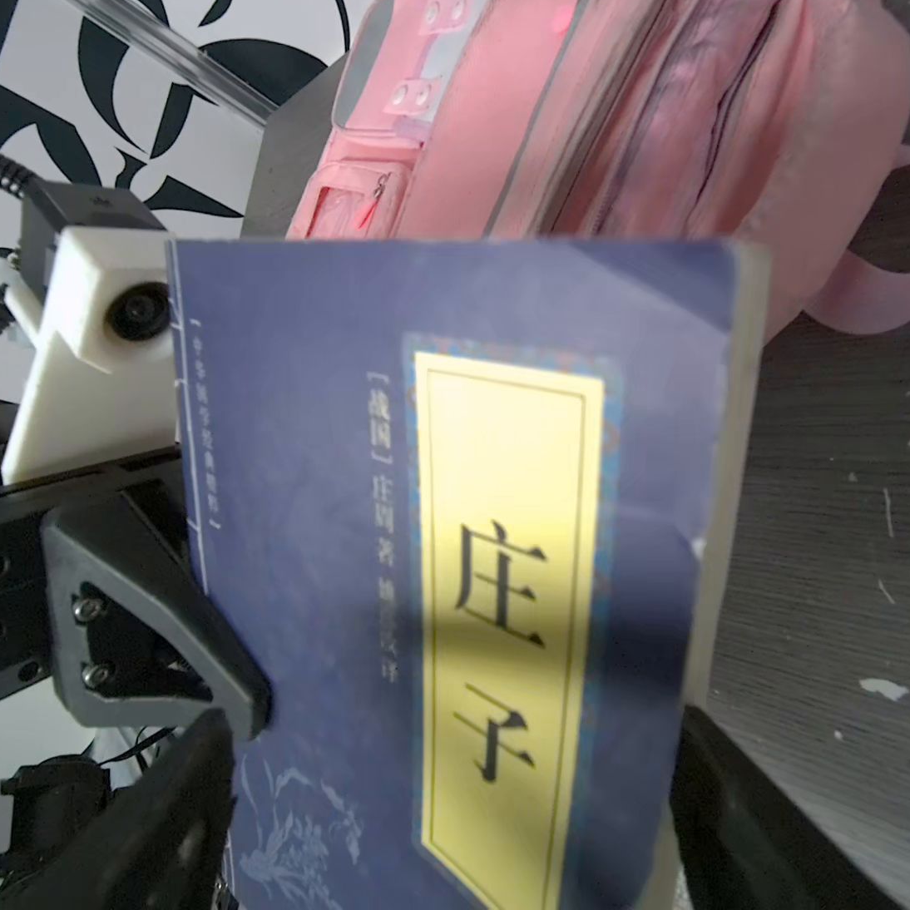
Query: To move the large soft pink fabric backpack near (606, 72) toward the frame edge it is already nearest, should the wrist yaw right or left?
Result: left
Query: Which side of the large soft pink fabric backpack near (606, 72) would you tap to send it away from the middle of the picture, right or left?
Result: left
